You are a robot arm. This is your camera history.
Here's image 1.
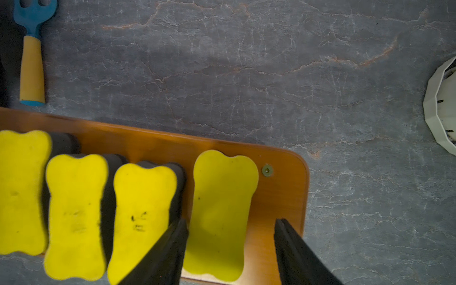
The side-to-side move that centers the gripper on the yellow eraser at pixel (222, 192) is 0.2 inches left.
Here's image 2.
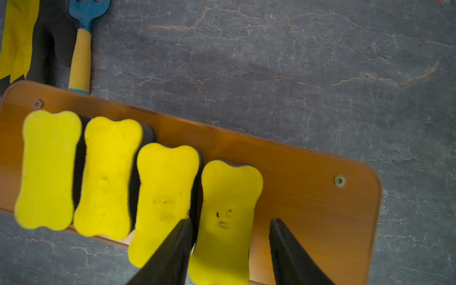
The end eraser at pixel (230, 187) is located 0.9 inches from the end effector's fingertips.
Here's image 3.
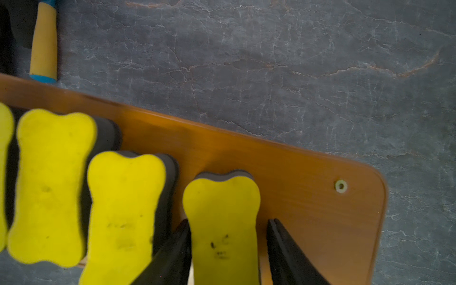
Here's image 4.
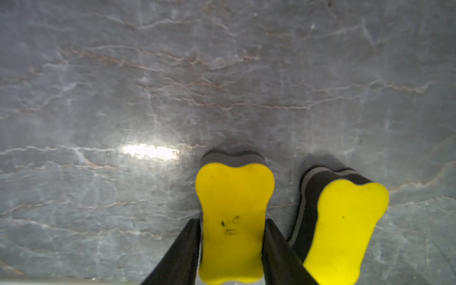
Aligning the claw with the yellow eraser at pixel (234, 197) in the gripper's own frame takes 0.1 inches right and 1.1 inches up.
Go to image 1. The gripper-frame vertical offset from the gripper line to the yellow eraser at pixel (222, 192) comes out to 0.7 inches up.
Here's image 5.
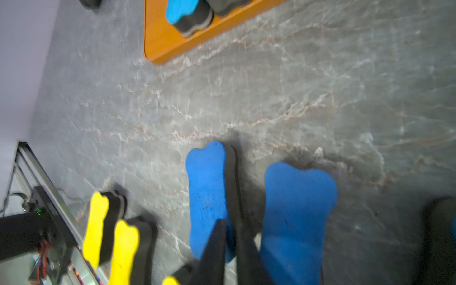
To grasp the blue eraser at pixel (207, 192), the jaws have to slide left.
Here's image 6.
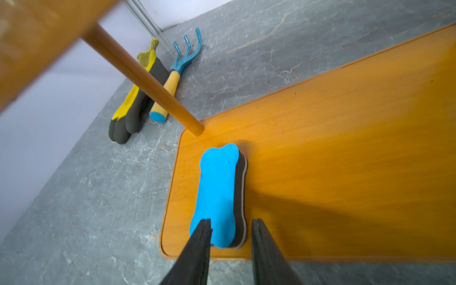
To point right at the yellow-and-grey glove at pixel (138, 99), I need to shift 6.5 inches left and 0.8 inches up.
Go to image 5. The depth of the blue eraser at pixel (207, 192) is 4.1 inches.
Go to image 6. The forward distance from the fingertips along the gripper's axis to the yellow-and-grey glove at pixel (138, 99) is 8.7 inches.
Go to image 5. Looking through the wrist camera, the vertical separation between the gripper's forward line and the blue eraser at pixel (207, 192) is 0.5 inches up.
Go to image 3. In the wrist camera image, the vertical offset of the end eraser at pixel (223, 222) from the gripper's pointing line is 0.8 inches up.
